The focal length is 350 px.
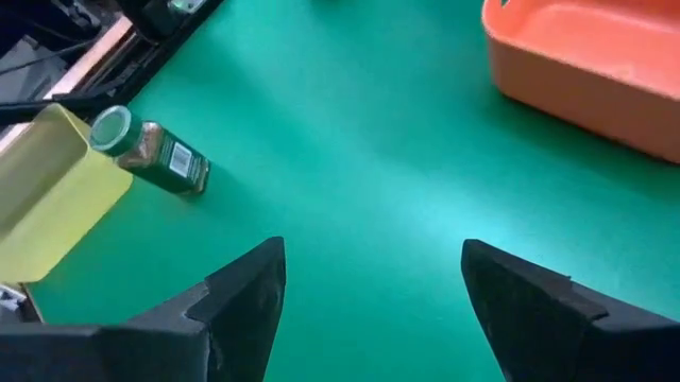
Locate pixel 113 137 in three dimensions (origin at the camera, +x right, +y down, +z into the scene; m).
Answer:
(-0.192, -0.046, 0.286)

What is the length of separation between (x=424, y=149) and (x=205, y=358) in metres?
0.29

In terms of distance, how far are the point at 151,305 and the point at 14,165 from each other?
0.850 ft

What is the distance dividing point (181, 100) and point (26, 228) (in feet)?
0.71

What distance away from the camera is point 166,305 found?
0.209 feet

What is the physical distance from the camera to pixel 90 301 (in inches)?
14.40

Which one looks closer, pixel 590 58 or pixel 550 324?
pixel 550 324

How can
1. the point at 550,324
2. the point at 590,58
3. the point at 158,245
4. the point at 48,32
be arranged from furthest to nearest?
the point at 48,32 → the point at 158,245 → the point at 590,58 → the point at 550,324

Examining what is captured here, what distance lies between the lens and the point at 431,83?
343 mm

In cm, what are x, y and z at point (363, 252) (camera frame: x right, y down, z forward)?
(2.0, 5.2, 29.9)

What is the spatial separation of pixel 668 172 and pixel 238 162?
37.8 centimetres

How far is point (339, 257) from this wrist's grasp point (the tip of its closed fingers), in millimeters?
198

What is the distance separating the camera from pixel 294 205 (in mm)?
336

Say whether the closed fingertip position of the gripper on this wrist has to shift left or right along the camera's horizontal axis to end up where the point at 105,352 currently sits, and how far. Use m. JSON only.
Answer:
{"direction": "left", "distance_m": 0.035}

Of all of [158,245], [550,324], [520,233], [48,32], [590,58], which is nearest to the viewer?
[550,324]

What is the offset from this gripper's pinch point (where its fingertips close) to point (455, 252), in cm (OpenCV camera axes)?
(8.2, 3.0, 16.8)

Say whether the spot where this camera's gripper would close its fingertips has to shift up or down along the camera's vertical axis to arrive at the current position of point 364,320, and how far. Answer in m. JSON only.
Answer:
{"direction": "down", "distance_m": 0.086}

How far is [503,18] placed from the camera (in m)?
0.29

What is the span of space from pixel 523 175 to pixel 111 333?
1.000 feet

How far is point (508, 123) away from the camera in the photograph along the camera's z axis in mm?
304

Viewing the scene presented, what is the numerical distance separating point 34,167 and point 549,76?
22.15 inches

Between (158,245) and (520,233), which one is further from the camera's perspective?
(158,245)

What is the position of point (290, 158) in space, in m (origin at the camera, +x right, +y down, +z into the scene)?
(-0.053, -0.035, 0.359)

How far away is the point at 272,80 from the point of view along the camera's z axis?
409mm

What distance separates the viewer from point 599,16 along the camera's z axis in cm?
31.3

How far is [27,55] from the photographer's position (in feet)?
2.18

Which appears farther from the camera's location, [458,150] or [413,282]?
[458,150]
